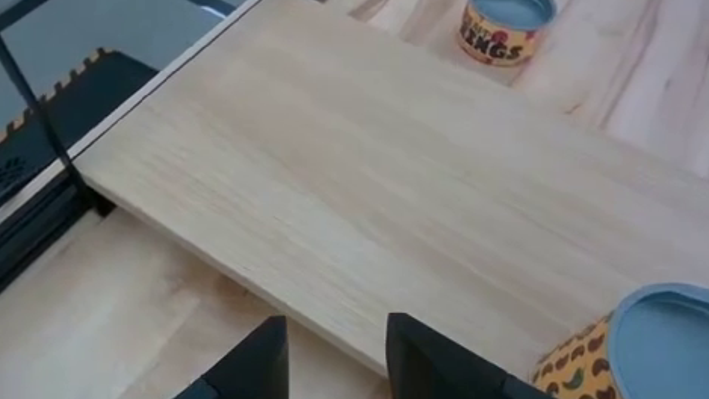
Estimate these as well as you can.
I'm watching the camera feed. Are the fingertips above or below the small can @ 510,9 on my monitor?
below
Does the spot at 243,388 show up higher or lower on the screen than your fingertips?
lower
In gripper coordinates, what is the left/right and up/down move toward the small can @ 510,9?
right 15.5 cm / up 10.2 cm
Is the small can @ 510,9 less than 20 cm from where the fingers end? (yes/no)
no
